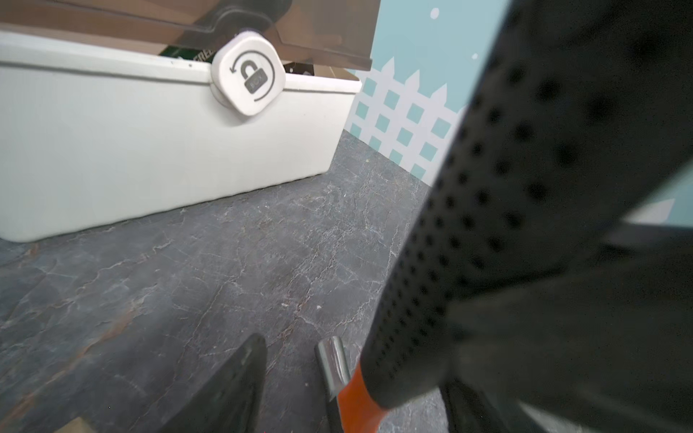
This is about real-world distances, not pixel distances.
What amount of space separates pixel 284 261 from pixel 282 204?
0.269 feet

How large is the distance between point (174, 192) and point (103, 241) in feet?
0.200

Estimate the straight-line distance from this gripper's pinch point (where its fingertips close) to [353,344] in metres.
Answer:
0.120

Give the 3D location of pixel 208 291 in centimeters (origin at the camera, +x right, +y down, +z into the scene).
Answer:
(-11.3, 6.1, 19.3)

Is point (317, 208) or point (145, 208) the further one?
point (317, 208)

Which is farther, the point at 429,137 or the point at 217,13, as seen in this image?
the point at 429,137

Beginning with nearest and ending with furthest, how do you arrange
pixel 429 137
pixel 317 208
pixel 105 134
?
pixel 105 134
pixel 317 208
pixel 429 137

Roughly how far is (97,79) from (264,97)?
9.5cm

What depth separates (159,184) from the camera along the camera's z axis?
19.8 centimetres

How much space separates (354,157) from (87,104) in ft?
1.198

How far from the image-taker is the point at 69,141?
0.474 feet

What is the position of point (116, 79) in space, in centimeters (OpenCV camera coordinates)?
(-13.3, -7.0, 13.8)

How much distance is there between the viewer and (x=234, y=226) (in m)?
0.248

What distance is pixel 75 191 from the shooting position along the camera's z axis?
0.164 meters

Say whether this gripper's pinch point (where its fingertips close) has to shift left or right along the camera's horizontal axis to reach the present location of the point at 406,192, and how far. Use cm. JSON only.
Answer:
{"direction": "right", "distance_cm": 10.1}

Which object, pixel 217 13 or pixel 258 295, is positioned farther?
pixel 258 295

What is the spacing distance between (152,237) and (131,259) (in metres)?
0.023

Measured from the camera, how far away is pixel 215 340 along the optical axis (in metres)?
0.171

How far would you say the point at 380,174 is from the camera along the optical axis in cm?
44.7

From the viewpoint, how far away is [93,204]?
0.577 ft

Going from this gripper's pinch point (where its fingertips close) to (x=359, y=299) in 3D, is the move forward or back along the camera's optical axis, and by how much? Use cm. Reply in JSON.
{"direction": "forward", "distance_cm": 14.1}

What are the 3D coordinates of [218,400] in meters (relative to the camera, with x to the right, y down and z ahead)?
(-0.034, 0.046, 0.063)

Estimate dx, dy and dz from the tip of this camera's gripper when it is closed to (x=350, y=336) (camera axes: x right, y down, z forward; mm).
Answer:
(1, 51, 111)

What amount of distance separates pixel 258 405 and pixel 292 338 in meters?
0.110

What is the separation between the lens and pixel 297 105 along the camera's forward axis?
0.241 metres

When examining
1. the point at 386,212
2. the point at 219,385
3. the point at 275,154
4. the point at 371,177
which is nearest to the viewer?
the point at 219,385

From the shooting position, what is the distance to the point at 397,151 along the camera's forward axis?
0.549 m
